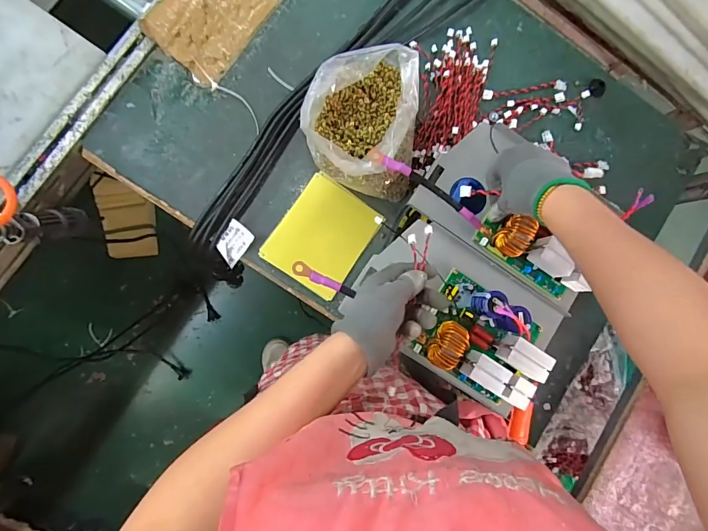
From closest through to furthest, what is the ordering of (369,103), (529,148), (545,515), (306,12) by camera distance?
(545,515) < (529,148) < (369,103) < (306,12)

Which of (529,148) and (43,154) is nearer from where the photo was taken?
(529,148)

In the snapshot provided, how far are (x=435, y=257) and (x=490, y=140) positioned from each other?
0.611 feet

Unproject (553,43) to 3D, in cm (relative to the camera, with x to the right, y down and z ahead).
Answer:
(33.6, -37.4, 66.5)

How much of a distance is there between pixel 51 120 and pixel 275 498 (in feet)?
1.986

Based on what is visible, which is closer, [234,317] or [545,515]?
[545,515]

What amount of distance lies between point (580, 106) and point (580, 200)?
379 mm

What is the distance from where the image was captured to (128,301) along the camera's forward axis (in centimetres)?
127.7

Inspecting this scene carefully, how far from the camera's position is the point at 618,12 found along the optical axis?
605 millimetres

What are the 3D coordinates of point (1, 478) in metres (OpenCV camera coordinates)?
(-0.989, 0.600, 1.193)

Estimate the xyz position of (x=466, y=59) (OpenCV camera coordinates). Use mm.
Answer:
(182, -332, 645)

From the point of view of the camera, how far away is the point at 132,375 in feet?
4.175

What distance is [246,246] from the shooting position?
599mm

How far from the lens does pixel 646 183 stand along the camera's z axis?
2.244ft

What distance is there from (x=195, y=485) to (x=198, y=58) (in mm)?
560

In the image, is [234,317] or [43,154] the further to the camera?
[234,317]

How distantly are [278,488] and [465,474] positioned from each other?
0.112 meters

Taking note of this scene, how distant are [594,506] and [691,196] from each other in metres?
0.611

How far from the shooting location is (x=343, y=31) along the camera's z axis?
2.075ft

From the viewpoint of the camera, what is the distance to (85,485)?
116.4cm

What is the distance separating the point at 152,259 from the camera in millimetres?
1289

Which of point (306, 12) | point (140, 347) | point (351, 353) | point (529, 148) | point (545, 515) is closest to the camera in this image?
point (545, 515)

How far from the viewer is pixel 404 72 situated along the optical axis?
498 mm
